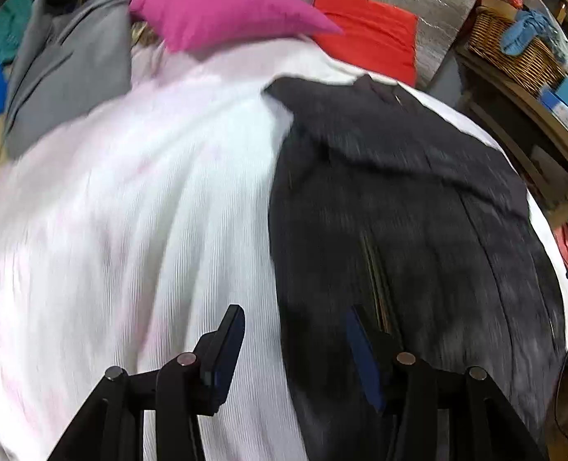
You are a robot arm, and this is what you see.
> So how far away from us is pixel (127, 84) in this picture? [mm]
roughly 352 millimeters
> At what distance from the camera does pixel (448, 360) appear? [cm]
roughly 14.8 centimeters
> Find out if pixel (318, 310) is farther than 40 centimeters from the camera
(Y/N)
N
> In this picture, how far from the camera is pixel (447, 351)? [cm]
roughly 15.3 centimeters
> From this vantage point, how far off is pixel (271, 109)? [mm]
roughly 338 millimeters
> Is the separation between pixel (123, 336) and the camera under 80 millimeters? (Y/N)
N
